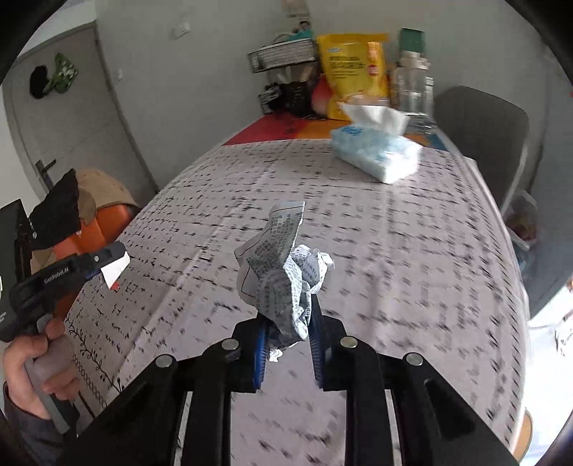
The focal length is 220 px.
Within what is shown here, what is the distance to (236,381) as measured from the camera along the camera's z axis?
6.2 centimetres

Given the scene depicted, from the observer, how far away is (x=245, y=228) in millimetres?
290

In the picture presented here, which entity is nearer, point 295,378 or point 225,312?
point 295,378

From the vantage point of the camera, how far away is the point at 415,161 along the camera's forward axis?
0.299m

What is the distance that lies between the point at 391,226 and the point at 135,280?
356 millimetres

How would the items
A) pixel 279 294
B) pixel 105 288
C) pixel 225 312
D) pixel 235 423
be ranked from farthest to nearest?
pixel 105 288, pixel 225 312, pixel 235 423, pixel 279 294

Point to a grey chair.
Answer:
[484,136]

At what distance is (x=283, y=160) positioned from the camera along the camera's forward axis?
416 millimetres

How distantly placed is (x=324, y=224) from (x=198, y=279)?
167 mm

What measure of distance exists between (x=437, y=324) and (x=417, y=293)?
0.038 metres

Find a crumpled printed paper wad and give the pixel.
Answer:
(283, 265)

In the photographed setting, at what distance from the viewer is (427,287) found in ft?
0.596

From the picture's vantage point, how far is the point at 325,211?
285 millimetres

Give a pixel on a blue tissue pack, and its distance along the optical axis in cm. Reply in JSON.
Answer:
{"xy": [376, 151], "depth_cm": 29.3}

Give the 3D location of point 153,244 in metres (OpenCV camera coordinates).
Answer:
(-0.215, -0.002, 0.312)

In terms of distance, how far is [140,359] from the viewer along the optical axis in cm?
17.8

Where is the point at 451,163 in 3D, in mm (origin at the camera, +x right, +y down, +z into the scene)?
(332, -166, 328)

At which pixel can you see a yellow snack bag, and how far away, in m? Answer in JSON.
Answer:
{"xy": [353, 68], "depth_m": 0.444}

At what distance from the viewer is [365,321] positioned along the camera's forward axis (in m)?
0.176

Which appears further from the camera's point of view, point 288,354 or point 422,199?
point 422,199

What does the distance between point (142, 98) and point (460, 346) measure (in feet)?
5.645
